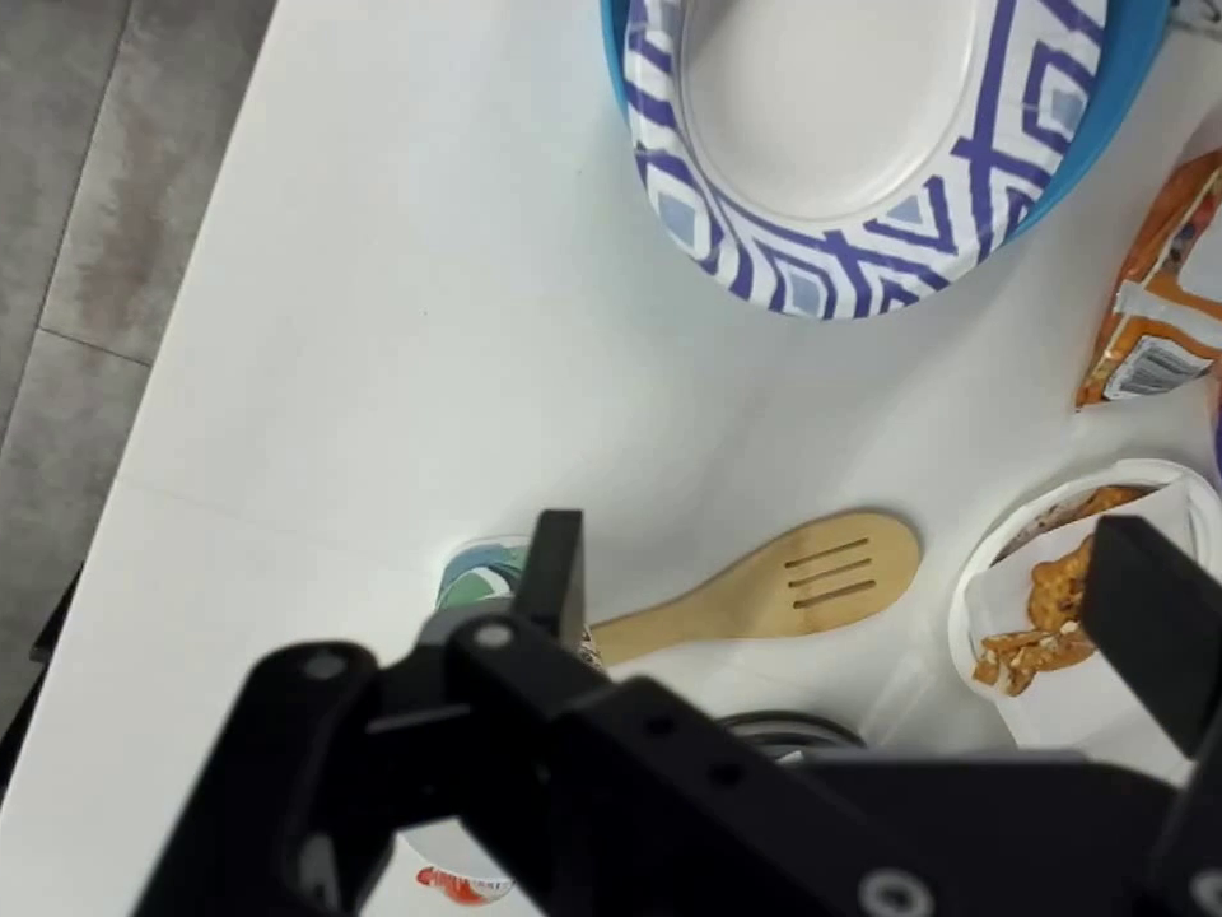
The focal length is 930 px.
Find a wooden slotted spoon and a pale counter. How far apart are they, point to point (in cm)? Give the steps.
Wooden slotted spoon: at (836, 581), depth ≈ 43.8 cm
Pale counter: at (346, 383), depth ≈ 35.2 cm
Offset in the image plane ≈ 21.8 cm
Depth offset = 43.8 − 35.2 = 8.6 cm
Distance = √(offset in the image plane² + depth offset²) = √(21.8² + 8.6²) = 23.4 cm
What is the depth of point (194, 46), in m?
1.002
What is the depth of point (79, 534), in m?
1.230
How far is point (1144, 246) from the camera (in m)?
0.373
